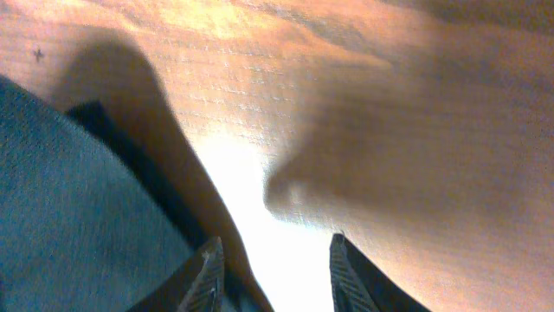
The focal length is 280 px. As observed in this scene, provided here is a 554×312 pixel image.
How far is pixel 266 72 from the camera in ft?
0.392

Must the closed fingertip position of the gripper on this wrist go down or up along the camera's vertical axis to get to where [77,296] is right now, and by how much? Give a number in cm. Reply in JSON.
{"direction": "down", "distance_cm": 3.8}

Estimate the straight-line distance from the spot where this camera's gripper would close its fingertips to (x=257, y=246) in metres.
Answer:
0.033

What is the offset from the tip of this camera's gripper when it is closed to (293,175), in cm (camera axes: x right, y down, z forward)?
(0.9, -2.6, 2.6)

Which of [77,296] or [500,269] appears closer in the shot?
[500,269]

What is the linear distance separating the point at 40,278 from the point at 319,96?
6.65 inches

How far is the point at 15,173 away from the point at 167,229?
0.086m

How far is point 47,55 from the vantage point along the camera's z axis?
0.137 m

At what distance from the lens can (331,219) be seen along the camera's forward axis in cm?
11.9

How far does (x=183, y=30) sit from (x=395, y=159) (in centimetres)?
10.6

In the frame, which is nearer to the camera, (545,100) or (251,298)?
(545,100)

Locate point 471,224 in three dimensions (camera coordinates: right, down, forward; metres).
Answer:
(0.078, 0.027, 0.110)

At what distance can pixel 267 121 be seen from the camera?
12.1 centimetres

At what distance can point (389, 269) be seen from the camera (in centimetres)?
11.7

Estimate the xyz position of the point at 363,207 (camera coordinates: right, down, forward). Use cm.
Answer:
(3.7, 2.2, 11.7)

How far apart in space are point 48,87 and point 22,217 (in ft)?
0.225

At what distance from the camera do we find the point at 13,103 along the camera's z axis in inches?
5.38

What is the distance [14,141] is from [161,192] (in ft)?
0.265

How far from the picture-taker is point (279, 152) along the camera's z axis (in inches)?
4.77

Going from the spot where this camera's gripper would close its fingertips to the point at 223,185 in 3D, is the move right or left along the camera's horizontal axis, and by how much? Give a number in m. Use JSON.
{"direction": "left", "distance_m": 0.023}

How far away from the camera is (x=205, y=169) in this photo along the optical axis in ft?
0.418

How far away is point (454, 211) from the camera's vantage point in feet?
0.364

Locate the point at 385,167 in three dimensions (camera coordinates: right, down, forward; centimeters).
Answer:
(4.5, 0.5, 11.4)

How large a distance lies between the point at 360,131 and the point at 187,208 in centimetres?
8.5

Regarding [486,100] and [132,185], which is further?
[132,185]
